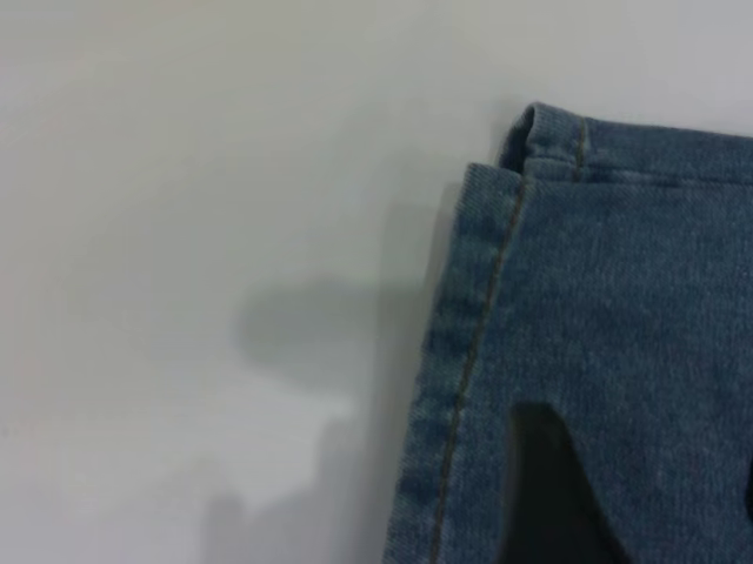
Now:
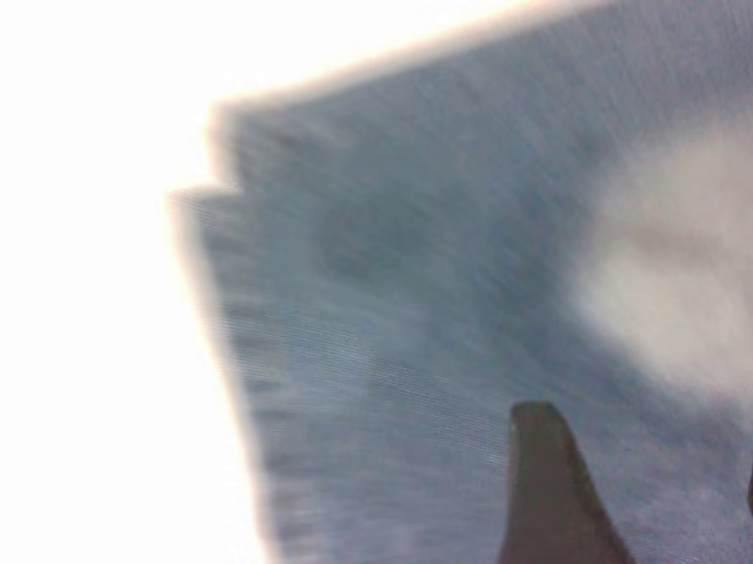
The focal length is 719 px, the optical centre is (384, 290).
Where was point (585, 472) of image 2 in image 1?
on the gripper
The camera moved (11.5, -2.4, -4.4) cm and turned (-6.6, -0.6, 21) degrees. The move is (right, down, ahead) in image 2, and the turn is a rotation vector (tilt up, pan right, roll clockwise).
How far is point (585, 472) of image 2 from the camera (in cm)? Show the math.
Same point in image 1: it moves with the camera, so can't triangulate
Depth ≈ 10.1 cm
